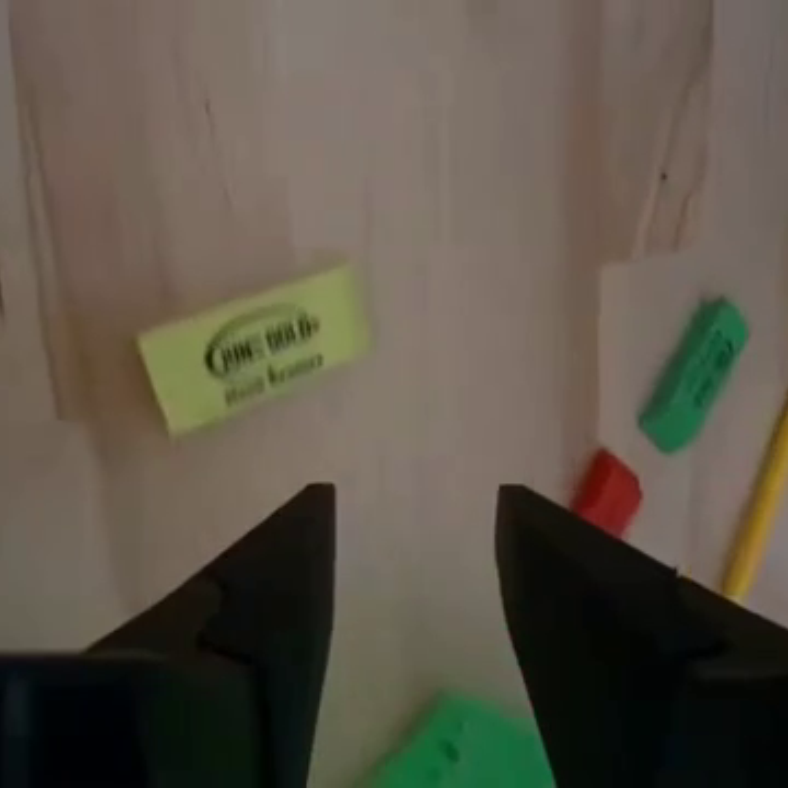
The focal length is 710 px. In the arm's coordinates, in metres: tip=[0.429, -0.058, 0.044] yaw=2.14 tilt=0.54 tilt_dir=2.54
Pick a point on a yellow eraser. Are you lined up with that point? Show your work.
Yellow eraser: pixel (230, 357)
Spot straight below the gripper: (295, 458)
Error right in the image ≈ -0.017 m
Error up in the image ≈ 0.022 m
Image right, in the arm's axes = (cos(yaw), sin(yaw)) = (cos(2.14), sin(2.14)) = (-0.539, 0.842)
Image up, in the arm's axes = (-sin(yaw), cos(yaw)) = (-0.842, -0.539)
Move = error right · image right + error up · image up = -0.017 · (-0.539, 0.842) + 0.022 · (-0.842, -0.539) = (-0.009, -0.026) m
Target = tip + move = (0.429, -0.058) + (-0.009, -0.026) = (0.420, -0.084) m
Distance to move = √((-0.009)² + (-0.026)²) = 0.028 m
Lined up (within 0.02 m)? 0.028 ≥ 0.02, so no
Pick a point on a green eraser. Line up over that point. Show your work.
Green eraser: pixel (716, 335)
Spot straight below the gripper: (295, 458)
Error right in the image ≈ 0.142 m
Error up in the image ≈ 0.022 m
Image right, in the arm's axes = (cos(yaw), sin(yaw)) = (cos(2.14), sin(2.14)) = (-0.539, 0.842)
Image up, in the arm's axes = (-sin(yaw), cos(yaw)) = (-0.842, -0.539)
Move = error right · image right + error up · image up = 0.142 · (-0.539, 0.842) + 0.022 · (-0.842, -0.539) = (-0.095, 0.108) m
Target = tip + move = (0.429, -0.058) + (-0.095, 0.108) = (0.334, 0.050) m
Distance to move = √((-0.095)² + 0.108²) = 0.144 m
Already lined up (within 0.02 m)? 0.144 ≥ 0.02, so no
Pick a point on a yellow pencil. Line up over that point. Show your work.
Yellow pencil: pixel (756, 528)
Spot straight below the gripper: (295, 458)
Error right in the image ≈ 0.183 m
Error up in the image ≈ -0.050 m
Image right, in the arm's axes = (cos(yaw), sin(yaw)) = (cos(2.14), sin(2.14)) = (-0.539, 0.842)
Image up, in the arm's axes = (-sin(yaw), cos(yaw)) = (-0.842, -0.539)
Move = error right · image right + error up · image up = 0.183 · (-0.539, 0.842) + (-0.050) · (-0.842, -0.539) = (-0.057, 0.181) m
Target = tip + move = (0.429, -0.058) + (-0.057, 0.181) = (0.372, 0.123) m
Distance to move = √((-0.057)² + 0.181²) = 0.190 m
Already lined up (within 0.02 m)? 0.190 ≥ 0.02, so no
